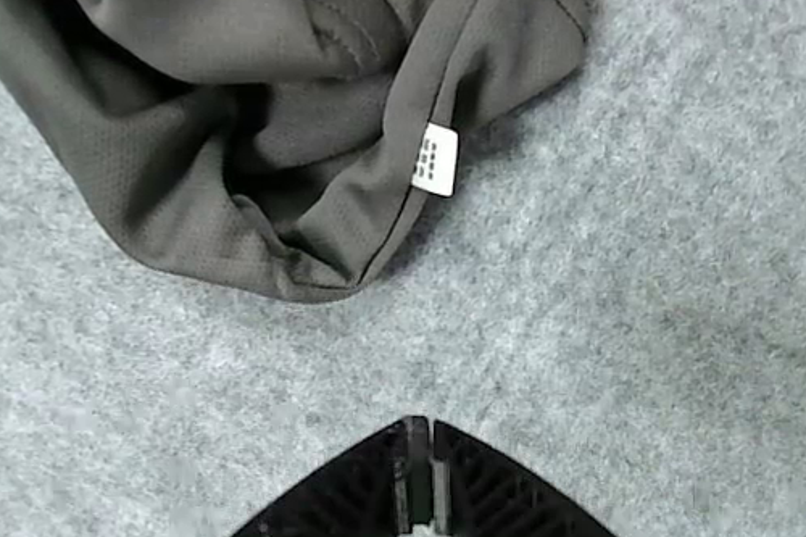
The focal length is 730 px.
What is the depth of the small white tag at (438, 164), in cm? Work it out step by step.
Real size ≈ 1.5 cm
Edge pixels: (430, 193), (448, 129)
Size in pixels = √((448 − 430)² + (193 − 129)²) = 66 px
Distance = focal length × real size / size in pixels = 730 × 1.5 / 66 = 16.6 cm
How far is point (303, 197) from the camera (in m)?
0.197
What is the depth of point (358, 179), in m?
0.180
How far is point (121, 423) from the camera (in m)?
0.220
